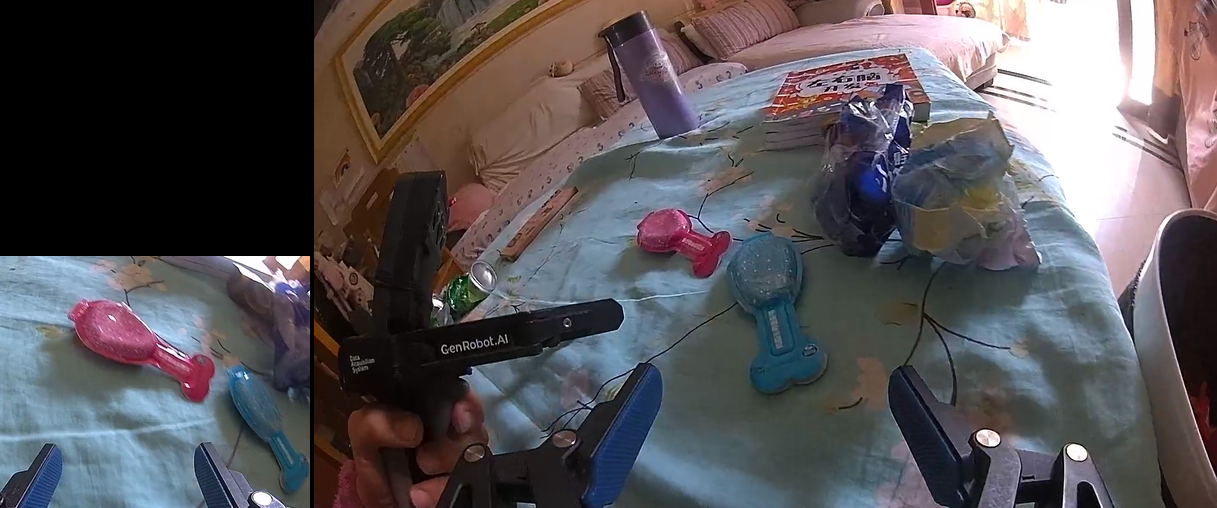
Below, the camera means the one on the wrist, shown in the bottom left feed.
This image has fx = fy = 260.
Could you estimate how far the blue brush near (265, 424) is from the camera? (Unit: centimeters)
17.3
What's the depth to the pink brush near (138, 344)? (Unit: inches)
6.4
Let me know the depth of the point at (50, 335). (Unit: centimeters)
15.4
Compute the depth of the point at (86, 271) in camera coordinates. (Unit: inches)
8.0
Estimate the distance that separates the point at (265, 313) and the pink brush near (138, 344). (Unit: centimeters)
17.0
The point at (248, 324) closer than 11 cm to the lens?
no
